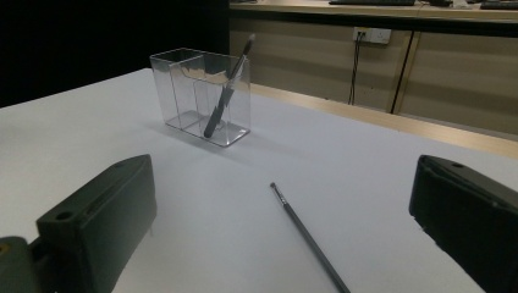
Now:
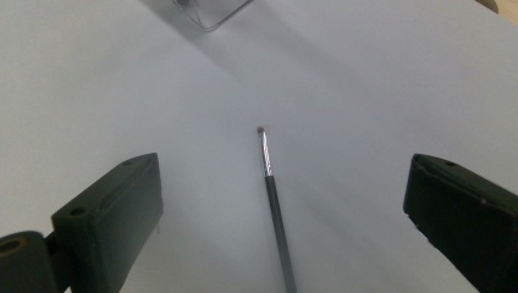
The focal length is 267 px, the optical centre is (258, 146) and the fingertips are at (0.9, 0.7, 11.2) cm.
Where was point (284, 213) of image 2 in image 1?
[303, 222]
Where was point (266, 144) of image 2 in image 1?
[279, 189]
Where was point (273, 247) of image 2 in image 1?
[300, 243]
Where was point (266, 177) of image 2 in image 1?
[284, 205]
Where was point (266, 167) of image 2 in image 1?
[283, 200]
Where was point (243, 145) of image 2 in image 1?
[263, 193]
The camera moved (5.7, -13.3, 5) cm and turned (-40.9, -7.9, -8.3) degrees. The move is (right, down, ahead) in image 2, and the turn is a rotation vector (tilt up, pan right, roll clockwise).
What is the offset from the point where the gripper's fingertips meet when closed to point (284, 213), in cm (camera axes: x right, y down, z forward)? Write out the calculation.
Same point in image 1: (303, 222)
Lens distortion: small
Without the rotation = (303, 222) rotated by (40.9, 7.9, 8.3) degrees = (349, 31)
Parallax in y = 31 - 213 = -182 px
Pixels from centre = 31 - 146 = -115 px
Depth = (focal length * move down - pixels from centre * move ahead) / parallax = (267 * (-13.3) - (-115) * 5) / (-182) = (-3551.1 - (-575)) / (-182) = -2976.1 / (-182) = 16.4 cm
Right of the camera = (x - centre x) * depth / focal length = (284 - 258) * 16.4 / 267 = 1.6 cm
Down from the camera = (y - centre y) * depth / focal length = (213 - 146) * 16.4 / 267 = 4.1 cm
Offset = (right, down, depth) - fingertips = (1.6, 4.1, 16.4) - (0.9, 0.7, 11.2) = (0.7, 3.4, 5.2) cm
Is that point where the fingertips would close? no
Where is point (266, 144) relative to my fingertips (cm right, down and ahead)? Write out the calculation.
Same point in image 1: (279, 189)
Lens distortion: small
Without the rotation = (279, 189) rotated by (40.9, 7.9, 8.3) degrees = (333, -13)
Parallax in y = -13 - 144 = -157 px
Pixels from centre = -13 - 146 = -159 px
Depth = (focal length * move down - pixels from centre * move ahead) / parallax = (267 * (-13.3) - (-159) * 5) / (-157) = (-3551.1 - (-795)) / (-157) = -2756.1 / (-157) = 17.6 cm
Right of the camera = (x - centre x) * depth / focal length = (266 - 258) * 17.6 / 267 = 0.5 cm
Down from the camera = (y - centre y) * depth / focal length = (144 - 146) * 17.6 / 267 = -0.1 cm
Offset = (right, down, depth) - fingertips = (0.5, -0.1, 17.6) - (0.9, 0.7, 11.2) = (-0.4, -0.8, 6.4) cm
Is that point where the fingertips would close? no
